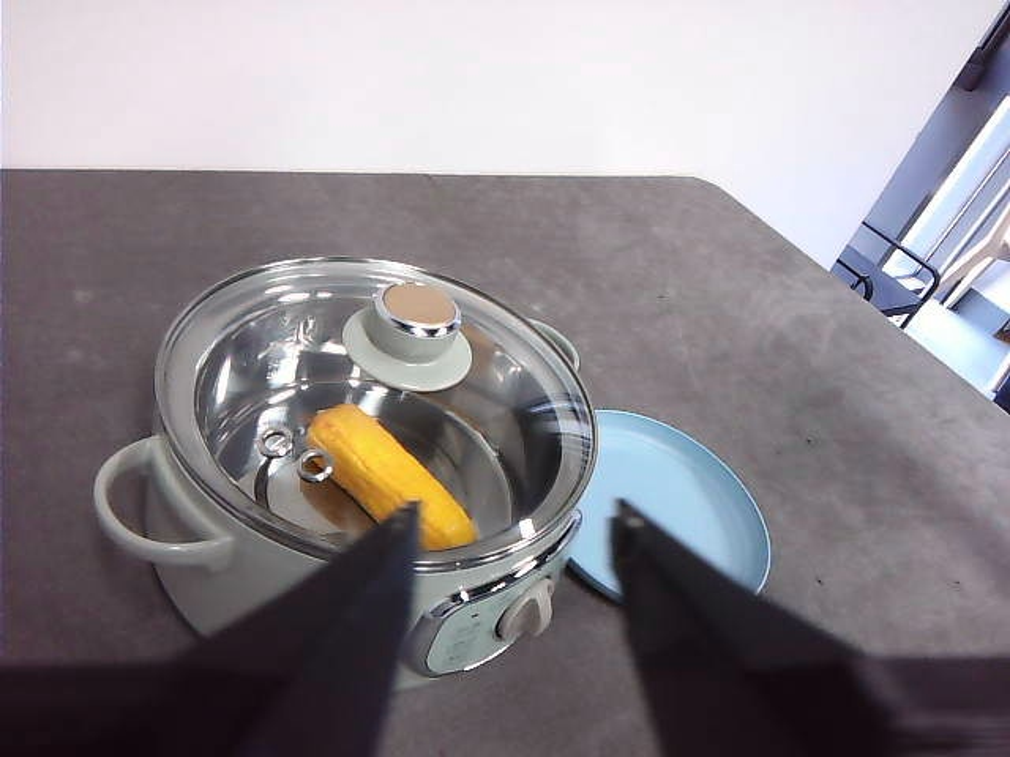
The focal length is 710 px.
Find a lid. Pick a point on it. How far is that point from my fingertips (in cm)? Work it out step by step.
Where the fingertips would meet: pixel (522, 551), depth ≈ 12.3 cm
Lid: pixel (453, 371), depth ≈ 37.6 cm
Ahead = object depth - fingertip depth = 37.6 - 12.3 = 25.3 cm
Right of the fingertips ≈ -3.4 cm
Down from the fingertips ≈ -3.4 cm
Total distance = √(ahead² + right² + down²) = √(25.3² + (-3.4)² + (-3.4)²) = 25.8 cm
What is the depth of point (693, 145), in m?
1.13
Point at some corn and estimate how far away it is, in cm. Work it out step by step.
Location: (381, 473)
Edge pixels: (365, 507), (414, 458)
Apparent size = √((414 - 365)² + (507 - 458)²) = 69 px
Actual size ≈ 4.0 cm
Distance from the camera = focal length · actual size / apparent size = 710 · 4.0 / 69 = 41.2 cm
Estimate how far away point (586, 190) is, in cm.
102.4
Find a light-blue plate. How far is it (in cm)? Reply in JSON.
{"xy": [650, 464], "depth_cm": 61.5}
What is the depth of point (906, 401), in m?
0.84
